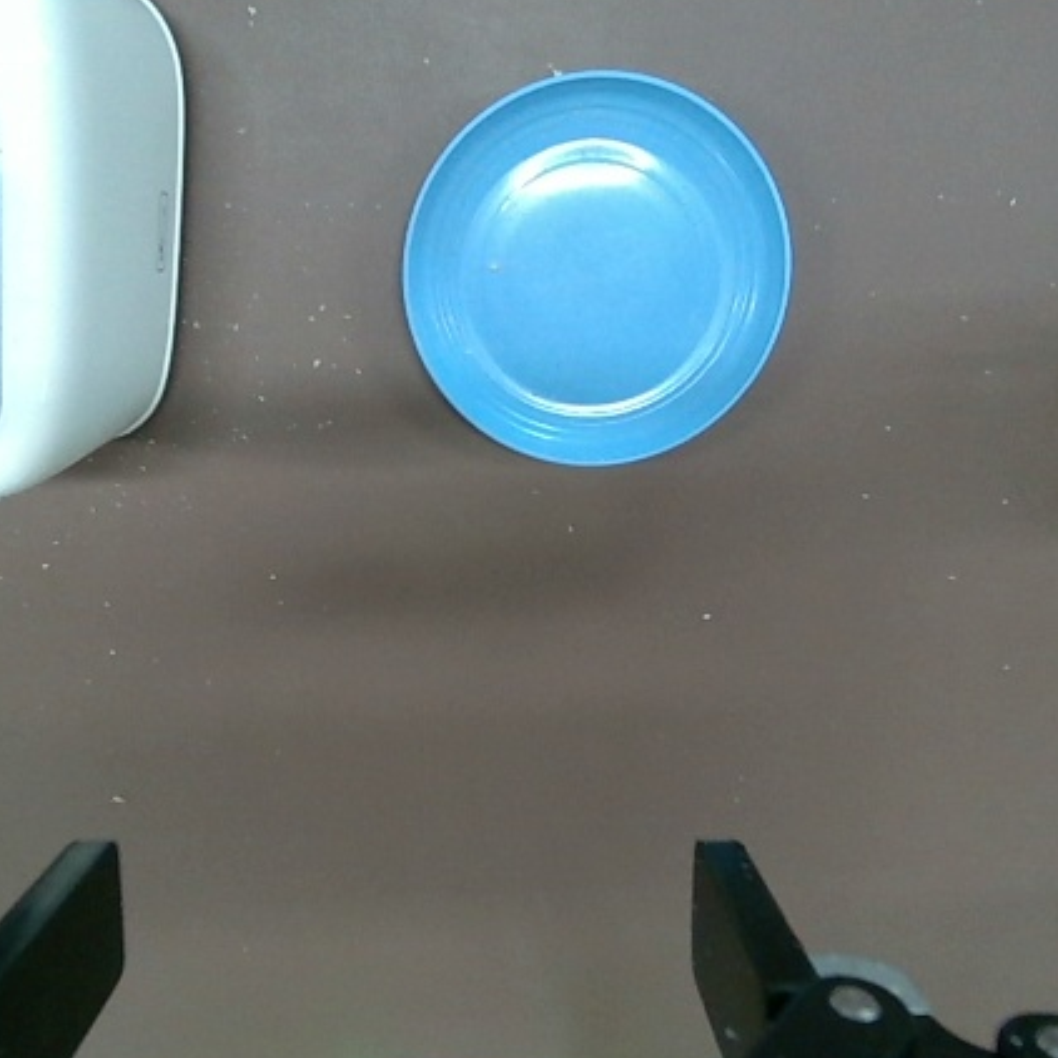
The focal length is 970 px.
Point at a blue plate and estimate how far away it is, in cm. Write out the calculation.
Position in the image: (600, 256)
Edge pixels: (597, 73), (597, 465)
Apparent size = 465 - 73 = 392 px
Real size ~ 19.7 cm
Depth = focal length * real size / apparent size = 970 * 19.7 / 392 = 48.7 cm
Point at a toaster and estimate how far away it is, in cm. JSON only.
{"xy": [8, 81], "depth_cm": 33.9}
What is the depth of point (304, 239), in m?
0.510
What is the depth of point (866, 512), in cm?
56.2
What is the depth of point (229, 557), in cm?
56.1
